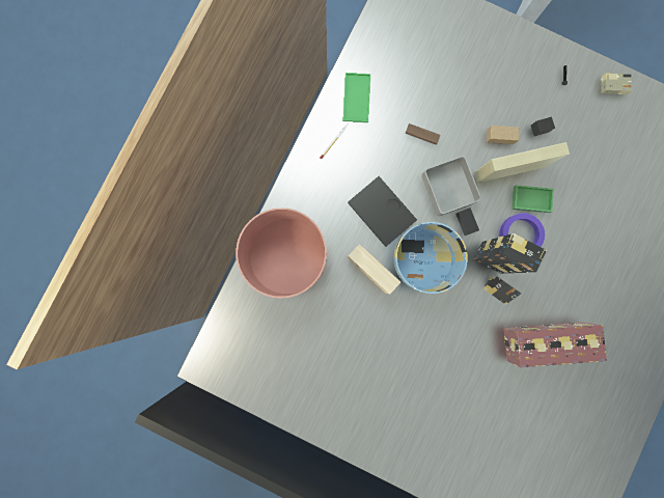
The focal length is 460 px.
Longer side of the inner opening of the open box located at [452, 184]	4.5 inches
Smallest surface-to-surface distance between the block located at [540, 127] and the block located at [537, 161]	2.2 inches
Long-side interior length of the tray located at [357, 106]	4.7 inches
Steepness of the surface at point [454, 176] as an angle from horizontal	0°
